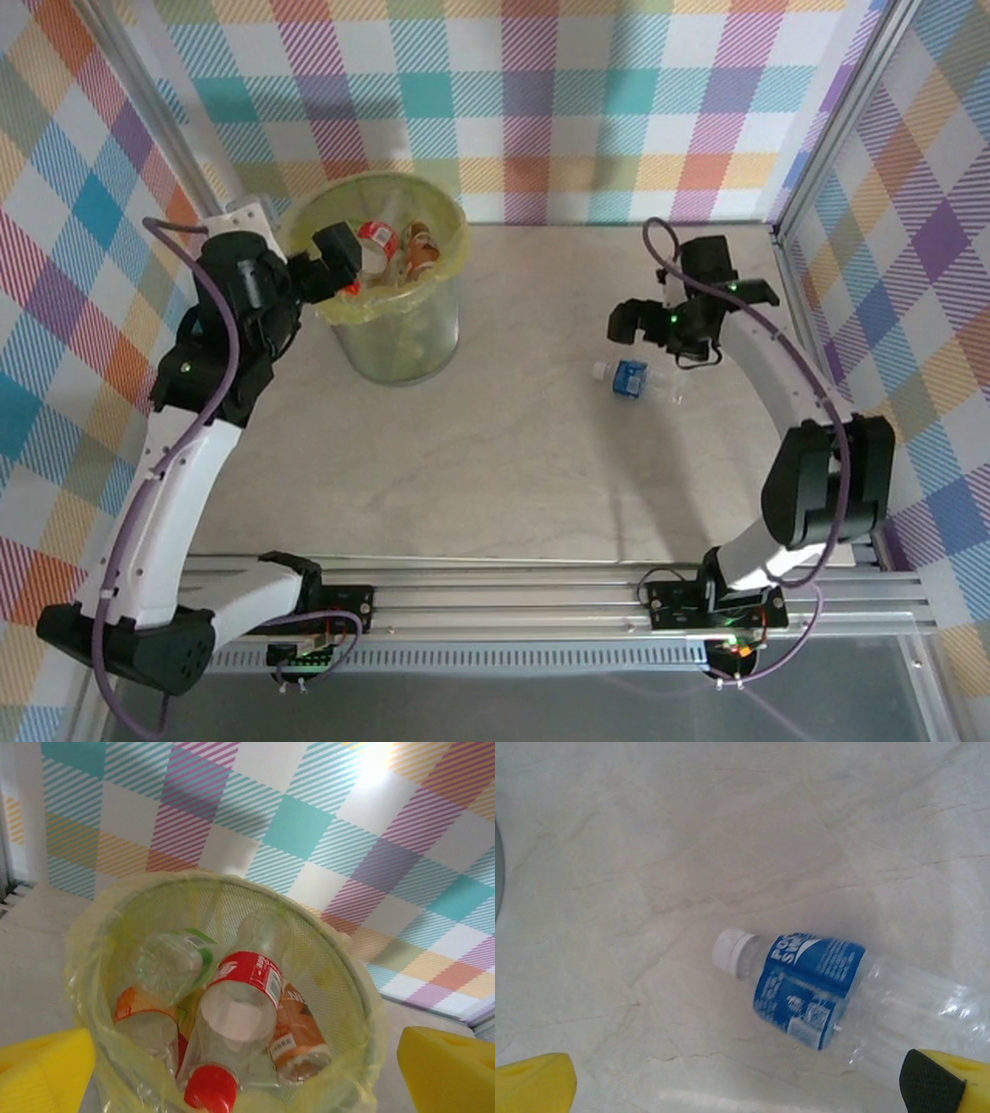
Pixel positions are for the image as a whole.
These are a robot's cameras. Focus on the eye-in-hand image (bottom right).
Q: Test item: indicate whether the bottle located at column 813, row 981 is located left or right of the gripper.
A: Right
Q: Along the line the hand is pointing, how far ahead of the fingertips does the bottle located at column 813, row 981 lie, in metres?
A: ~0.078 metres
